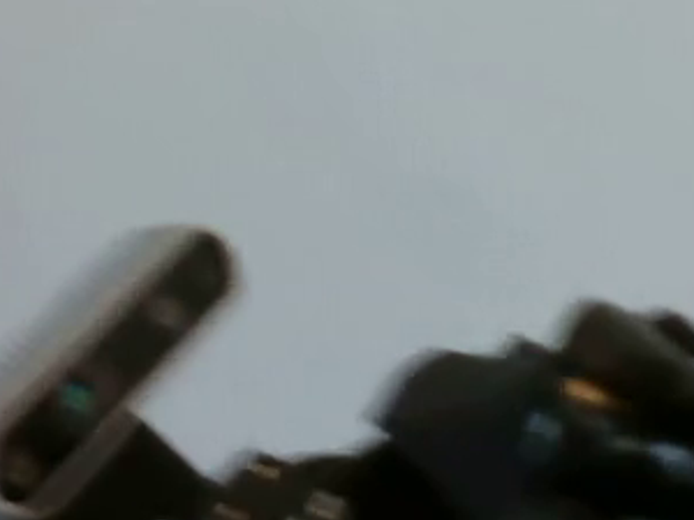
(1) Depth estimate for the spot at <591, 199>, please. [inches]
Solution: 33.0 inches
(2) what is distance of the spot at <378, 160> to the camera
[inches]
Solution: 36.6 inches
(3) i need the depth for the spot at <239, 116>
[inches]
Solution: 38.9 inches
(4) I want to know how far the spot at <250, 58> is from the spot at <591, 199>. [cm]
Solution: 26.2 centimetres
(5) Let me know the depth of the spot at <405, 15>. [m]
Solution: 0.850 metres
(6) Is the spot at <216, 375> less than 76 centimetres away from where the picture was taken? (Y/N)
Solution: N
